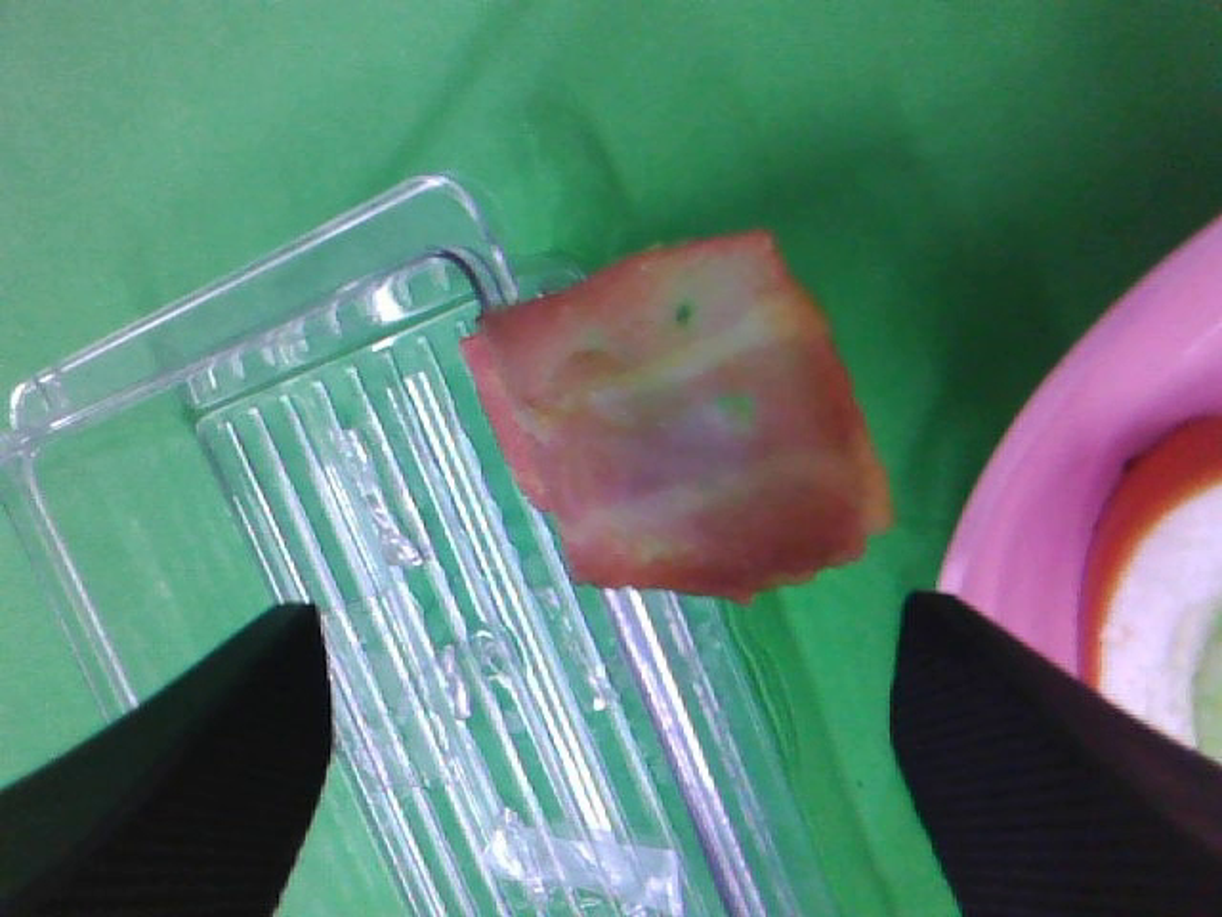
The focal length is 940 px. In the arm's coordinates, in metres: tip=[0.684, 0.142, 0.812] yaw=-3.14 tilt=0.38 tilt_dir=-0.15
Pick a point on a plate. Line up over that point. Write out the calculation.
Plate: pixel (1142, 373)
Where the gripper would land: (746, 460)
Error right in the image ≈ 0.064 m
Error up in the image ≈ 0.031 m
Image right, in the arm's axes = (cos(yaw), sin(yaw)) = (cos(-3.14), sin(-3.14)) = (-1.000, -0.002)
Image up, in the arm's axes = (-sin(yaw), cos(yaw)) = (0.002, -1.000)
Move = error right × image right + error up × image up = 0.064 × (-1.000, -0.002) + 0.031 × (0.002, -1.000) = (-0.064, -0.031) m
New position = tip + move = (0.684, 0.142) + (-0.064, -0.031) = (0.620, 0.111) m
Length of the move = √((-0.064)² + (-0.031)²) = 0.071 m
Lined up before moving (within 0.02 m)? 0.071 ≥ 0.02, so no
